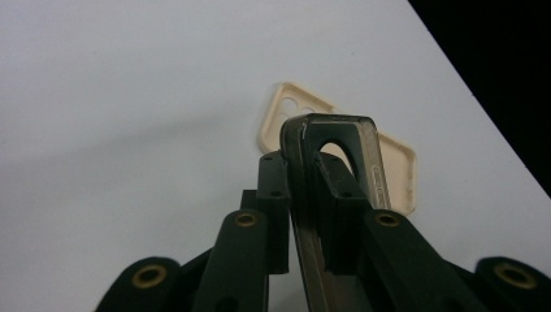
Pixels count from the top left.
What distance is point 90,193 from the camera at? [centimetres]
It's 18.2 centimetres away.
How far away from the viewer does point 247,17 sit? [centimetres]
Point 247,17 sits about 29.9 centimetres away.
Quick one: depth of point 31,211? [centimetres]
Its depth is about 16.7 centimetres.
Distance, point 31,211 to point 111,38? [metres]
Straight line: 0.145 metres.
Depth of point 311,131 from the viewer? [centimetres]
That's 11.5 centimetres.
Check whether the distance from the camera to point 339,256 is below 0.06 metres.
No.
